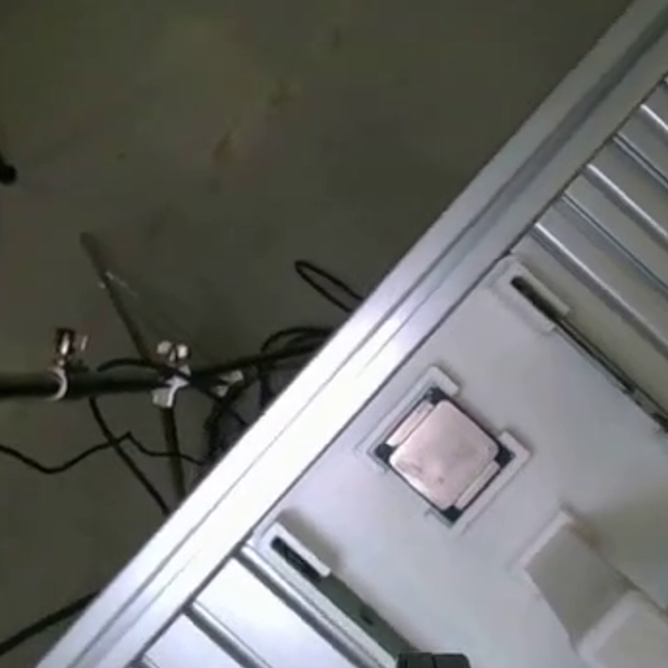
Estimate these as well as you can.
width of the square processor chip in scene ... 5 cm
